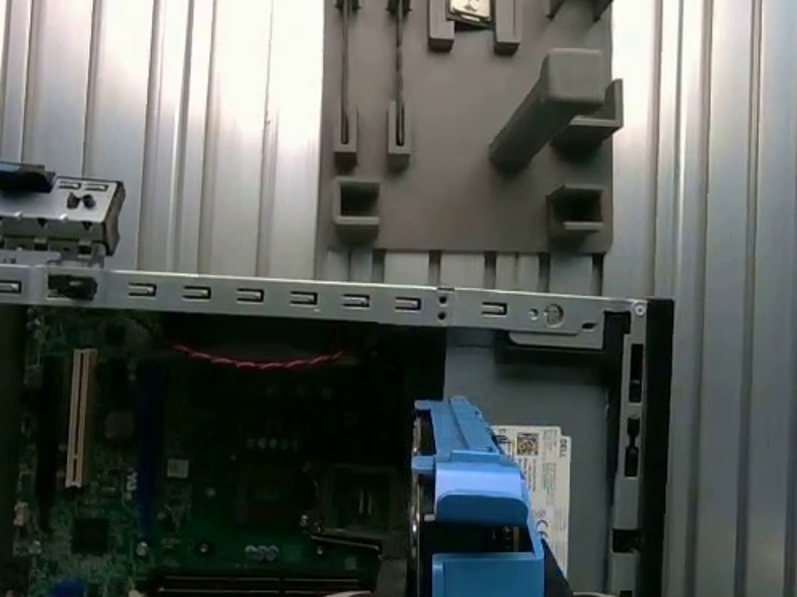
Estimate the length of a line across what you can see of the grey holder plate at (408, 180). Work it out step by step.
True size ≈ 20.3 cm
Edge pixels: (323, 94), (620, 98)
Size in the image = √((620 − 323)² + (98 − 94)²) = 297 px
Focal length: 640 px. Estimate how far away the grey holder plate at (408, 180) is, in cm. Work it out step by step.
Distance from the camera = focal length × true size / size in the image = 640 × 20.3 / 297 = 43.7 cm
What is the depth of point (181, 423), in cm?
40.9
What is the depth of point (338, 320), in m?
0.27
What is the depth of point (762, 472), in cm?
47.1
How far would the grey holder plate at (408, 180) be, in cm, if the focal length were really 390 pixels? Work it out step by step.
Distance from the camera = focal length × true size / size in the image = 390 × 20.3 / 297 = 26.7 cm
